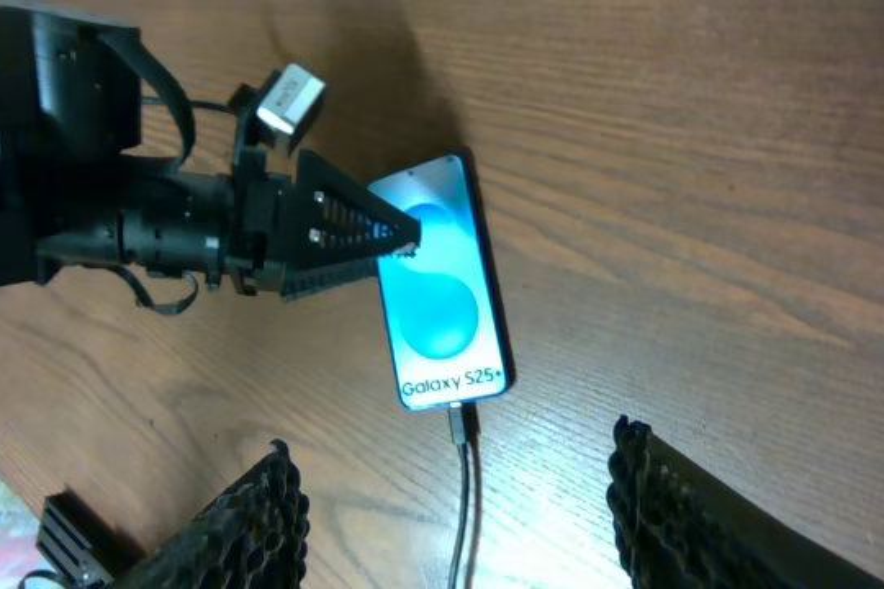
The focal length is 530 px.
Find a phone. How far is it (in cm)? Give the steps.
Location: (441, 301)
Edges: (416, 166), (459, 401)
Apparent size = √((459 - 416)² + (401 - 166)²) = 239 px
Actual size ≈ 15.4 cm
Distance from the camera = focal length · actual size / apparent size = 530 · 15.4 / 239 = 34.2 cm
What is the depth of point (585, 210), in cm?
30.7
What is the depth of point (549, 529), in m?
0.310
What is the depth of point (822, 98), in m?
0.251
